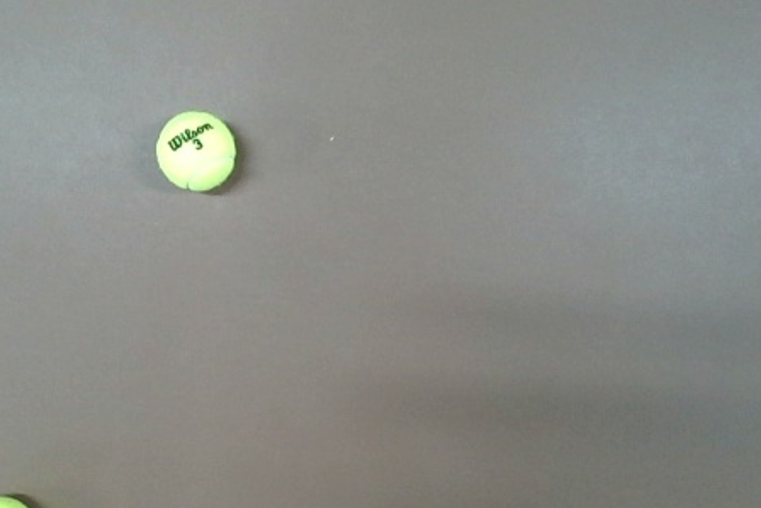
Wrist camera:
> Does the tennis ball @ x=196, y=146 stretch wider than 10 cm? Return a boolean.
False
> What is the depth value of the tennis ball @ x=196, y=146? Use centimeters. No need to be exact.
56 cm
